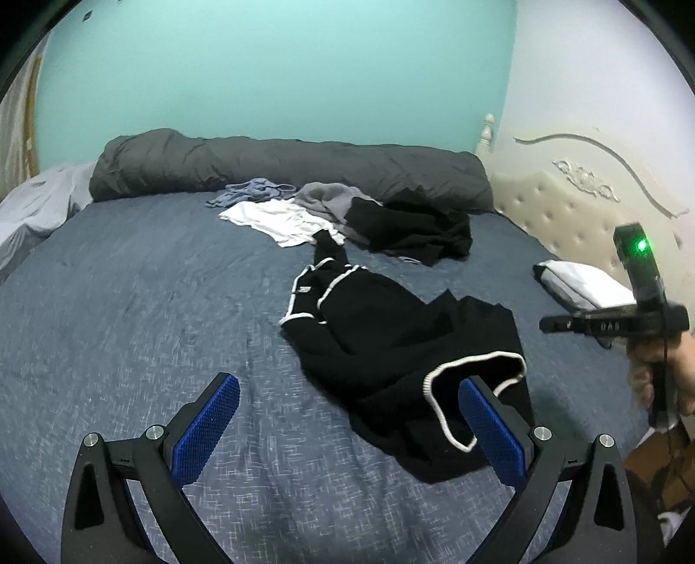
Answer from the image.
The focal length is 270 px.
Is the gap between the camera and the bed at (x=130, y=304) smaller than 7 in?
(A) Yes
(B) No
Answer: B
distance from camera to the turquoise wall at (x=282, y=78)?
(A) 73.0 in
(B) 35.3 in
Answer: B
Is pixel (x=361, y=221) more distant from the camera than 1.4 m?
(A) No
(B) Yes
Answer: A
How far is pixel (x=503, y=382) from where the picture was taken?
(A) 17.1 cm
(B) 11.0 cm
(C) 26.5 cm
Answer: C
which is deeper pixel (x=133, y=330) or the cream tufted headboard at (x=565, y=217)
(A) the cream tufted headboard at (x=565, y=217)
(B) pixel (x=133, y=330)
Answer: A
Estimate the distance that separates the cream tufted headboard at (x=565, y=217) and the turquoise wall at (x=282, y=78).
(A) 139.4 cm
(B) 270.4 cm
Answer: A
